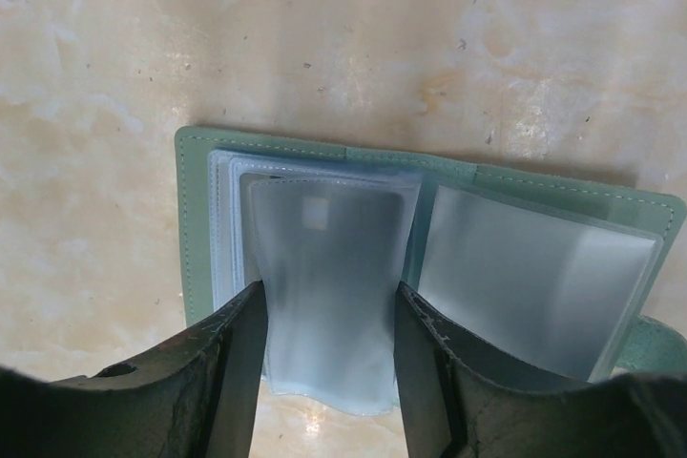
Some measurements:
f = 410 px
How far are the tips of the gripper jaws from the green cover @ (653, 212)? 11.1 cm
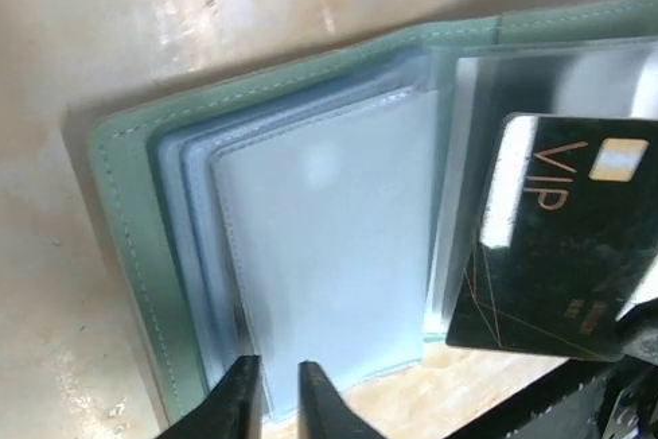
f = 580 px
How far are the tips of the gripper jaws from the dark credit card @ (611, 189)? 9.2 cm
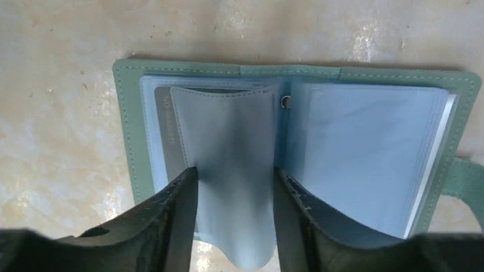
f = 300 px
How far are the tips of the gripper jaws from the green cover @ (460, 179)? 11.2 cm
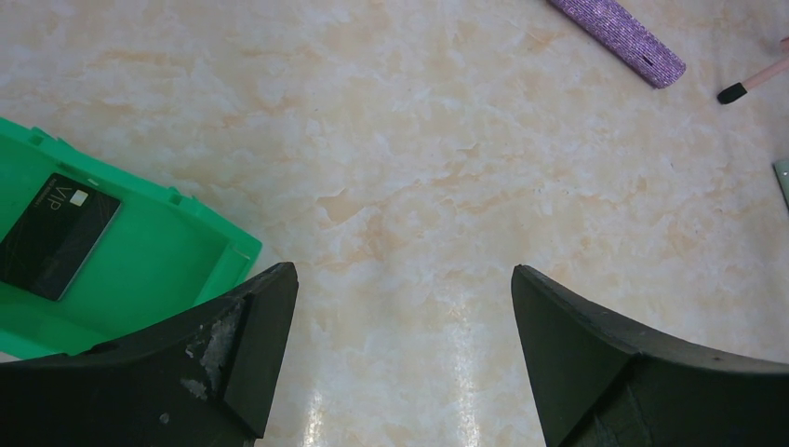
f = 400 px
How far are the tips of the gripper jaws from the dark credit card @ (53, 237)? 30.2 cm
